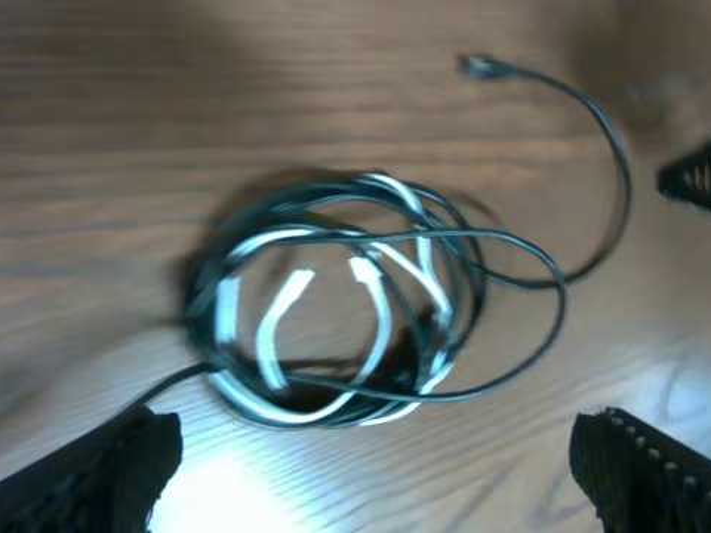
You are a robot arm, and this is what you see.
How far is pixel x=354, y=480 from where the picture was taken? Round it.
26 cm
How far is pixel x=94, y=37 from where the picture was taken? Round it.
22 cm
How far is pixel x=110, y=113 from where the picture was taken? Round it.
22 cm
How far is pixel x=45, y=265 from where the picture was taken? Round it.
21 cm
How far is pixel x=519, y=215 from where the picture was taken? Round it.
32 cm
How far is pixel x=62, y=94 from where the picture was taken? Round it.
21 cm
